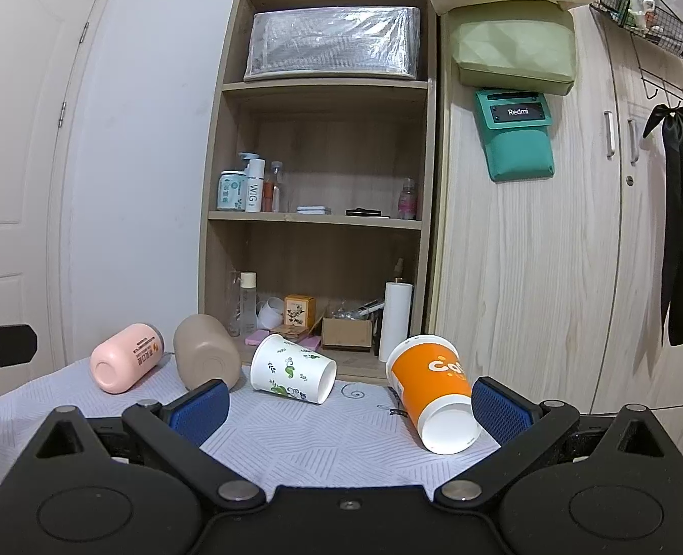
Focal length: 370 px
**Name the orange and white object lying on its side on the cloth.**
A paper cup

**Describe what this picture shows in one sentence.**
A black robot gripper faces a cloth-covered surface with cups and bottles lying on their sides, in front of wooden shelves and pale cabinet doors.

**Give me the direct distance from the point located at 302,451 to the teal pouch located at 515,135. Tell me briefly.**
About 0.608 metres apart.

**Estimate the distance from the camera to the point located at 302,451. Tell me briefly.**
Looks like 0.306 metres.

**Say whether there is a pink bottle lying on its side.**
Yes, there is.

